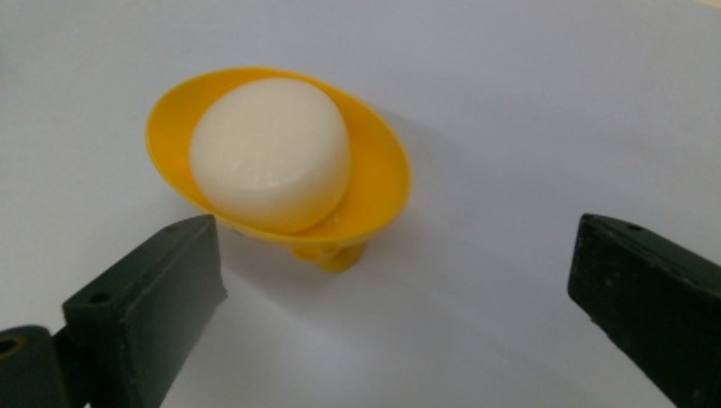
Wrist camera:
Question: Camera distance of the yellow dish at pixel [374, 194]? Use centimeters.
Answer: Estimated at 16.4 cm.

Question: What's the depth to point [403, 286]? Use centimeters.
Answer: Roughly 17.5 cm.

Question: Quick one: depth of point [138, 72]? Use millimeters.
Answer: Depth: 270 mm.

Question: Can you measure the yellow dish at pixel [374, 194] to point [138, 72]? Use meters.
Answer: 0.221 m

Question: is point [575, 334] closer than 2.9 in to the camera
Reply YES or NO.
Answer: NO.

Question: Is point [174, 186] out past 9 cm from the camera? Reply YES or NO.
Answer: YES.

